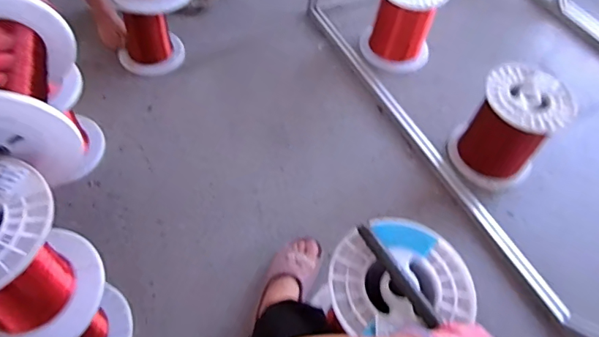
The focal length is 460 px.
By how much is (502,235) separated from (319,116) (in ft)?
1.73

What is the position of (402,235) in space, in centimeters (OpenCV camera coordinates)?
(12.9, 8.4, 58.9)

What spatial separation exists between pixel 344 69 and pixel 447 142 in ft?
1.18

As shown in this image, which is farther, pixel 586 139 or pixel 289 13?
pixel 289 13

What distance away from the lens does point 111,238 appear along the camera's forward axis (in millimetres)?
1014

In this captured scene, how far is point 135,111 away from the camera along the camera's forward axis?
1.21m

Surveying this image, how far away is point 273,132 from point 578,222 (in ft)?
2.55

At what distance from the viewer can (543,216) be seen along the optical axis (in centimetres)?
112.9

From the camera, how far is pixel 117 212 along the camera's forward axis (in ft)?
3.41

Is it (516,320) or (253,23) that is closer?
(516,320)

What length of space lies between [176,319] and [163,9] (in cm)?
76.5

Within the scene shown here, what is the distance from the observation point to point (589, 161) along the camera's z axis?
49.14 inches

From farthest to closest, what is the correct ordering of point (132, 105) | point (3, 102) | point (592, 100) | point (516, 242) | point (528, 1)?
point (528, 1) → point (592, 100) → point (132, 105) → point (516, 242) → point (3, 102)

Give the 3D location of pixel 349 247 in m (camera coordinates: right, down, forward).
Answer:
(0.062, 0.098, 0.579)

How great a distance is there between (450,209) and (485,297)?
0.20m

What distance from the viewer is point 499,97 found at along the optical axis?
1.04 m

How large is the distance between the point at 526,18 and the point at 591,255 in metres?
0.85

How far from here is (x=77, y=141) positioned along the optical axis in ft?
2.12

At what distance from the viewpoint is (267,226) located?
1067 mm

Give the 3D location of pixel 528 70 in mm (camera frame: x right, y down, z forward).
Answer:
(536, -231, 1096)

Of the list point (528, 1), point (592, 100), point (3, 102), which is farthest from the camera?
point (528, 1)

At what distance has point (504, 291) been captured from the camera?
102.7 centimetres

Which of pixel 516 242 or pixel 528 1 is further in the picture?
pixel 528 1
